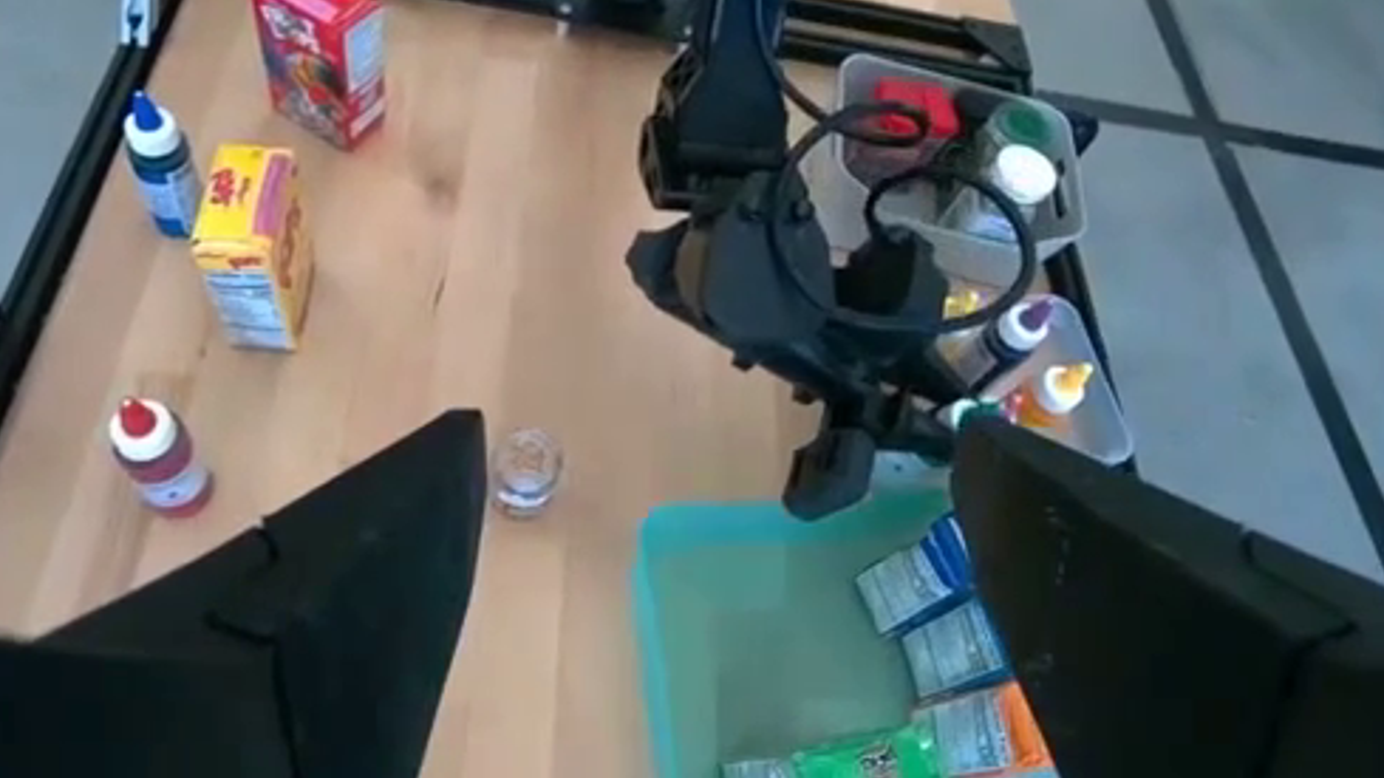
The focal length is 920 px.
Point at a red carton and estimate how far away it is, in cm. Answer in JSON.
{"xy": [318, 9], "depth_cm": 57.6}
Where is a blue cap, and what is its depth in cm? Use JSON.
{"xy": [148, 117], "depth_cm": 53.3}
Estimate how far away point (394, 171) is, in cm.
67.6
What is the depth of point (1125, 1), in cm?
245.7
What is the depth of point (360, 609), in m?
0.070
